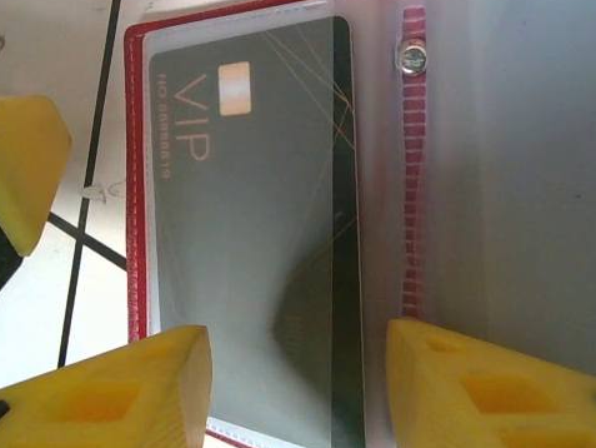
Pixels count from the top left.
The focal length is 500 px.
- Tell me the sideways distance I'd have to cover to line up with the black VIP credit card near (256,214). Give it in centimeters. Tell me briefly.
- It's 0.8 cm to the left.
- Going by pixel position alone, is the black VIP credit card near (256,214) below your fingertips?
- No.
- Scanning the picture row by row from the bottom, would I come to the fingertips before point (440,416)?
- No.
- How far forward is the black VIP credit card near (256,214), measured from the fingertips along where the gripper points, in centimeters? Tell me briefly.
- It's 2.2 cm.
